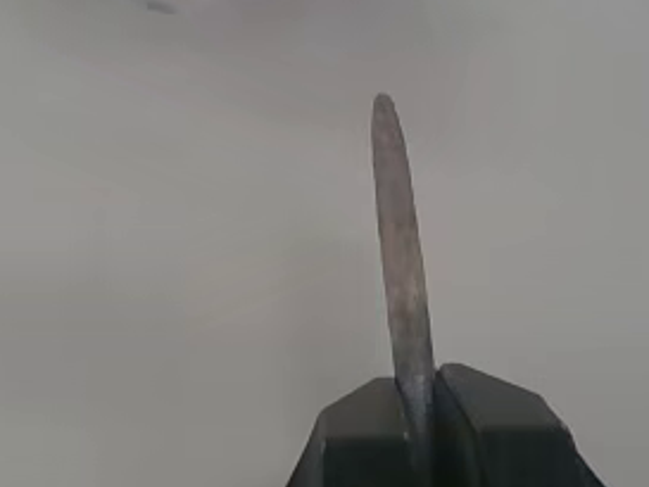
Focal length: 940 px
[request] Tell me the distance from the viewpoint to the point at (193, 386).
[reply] 139 mm
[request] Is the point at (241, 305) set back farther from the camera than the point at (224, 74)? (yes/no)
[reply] no
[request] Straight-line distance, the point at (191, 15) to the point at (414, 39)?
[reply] 42 mm
